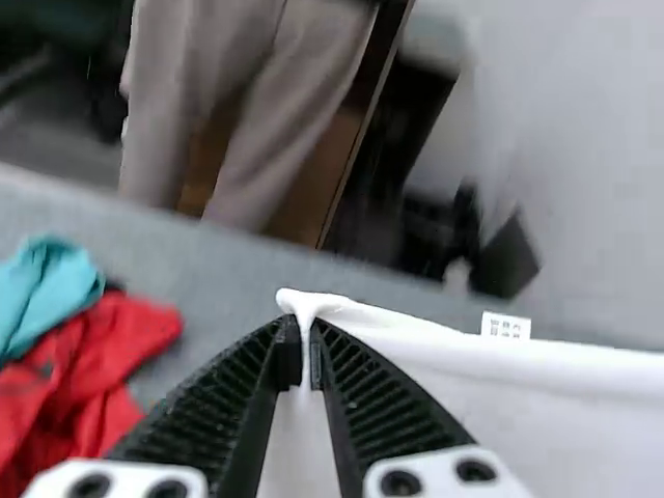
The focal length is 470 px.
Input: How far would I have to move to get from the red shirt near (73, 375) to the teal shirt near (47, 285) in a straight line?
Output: 8.9 centimetres
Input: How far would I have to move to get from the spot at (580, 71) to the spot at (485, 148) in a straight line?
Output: 27.1 centimetres
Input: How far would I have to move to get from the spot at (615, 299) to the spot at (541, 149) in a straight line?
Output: 32.4 centimetres
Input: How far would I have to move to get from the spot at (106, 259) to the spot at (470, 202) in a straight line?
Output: 84.5 centimetres
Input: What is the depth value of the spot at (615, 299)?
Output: 74.2 centimetres
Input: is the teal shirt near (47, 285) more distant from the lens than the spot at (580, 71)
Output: no
